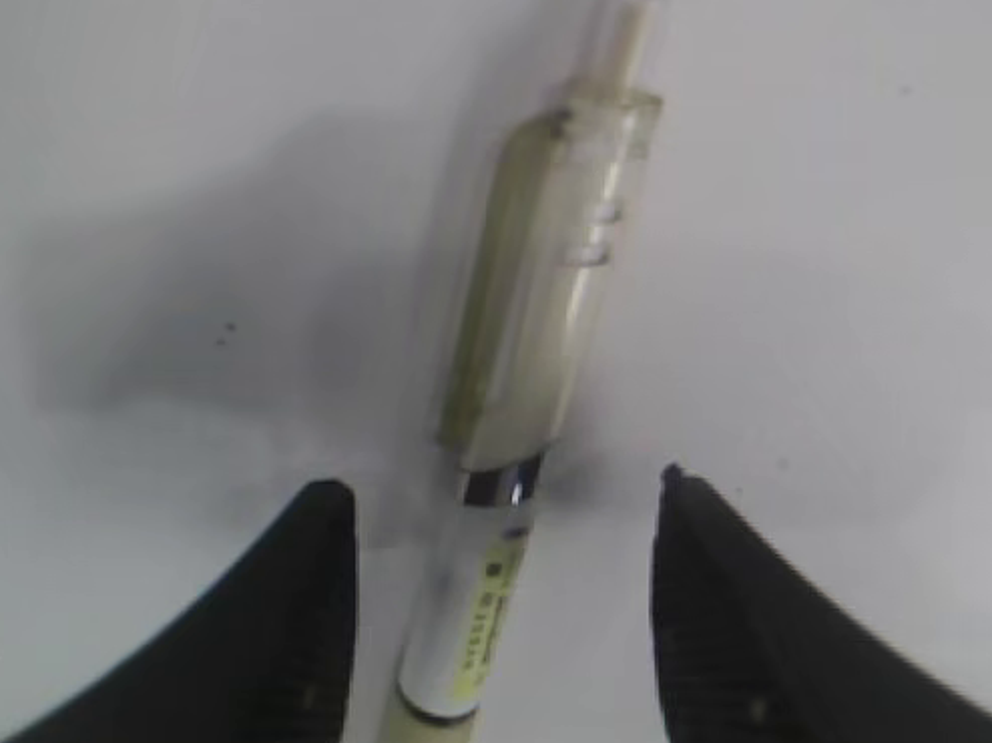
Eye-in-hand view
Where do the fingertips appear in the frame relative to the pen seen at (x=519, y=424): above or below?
below
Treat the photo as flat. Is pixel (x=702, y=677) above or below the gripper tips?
below
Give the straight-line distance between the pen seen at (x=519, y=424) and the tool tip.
16 mm
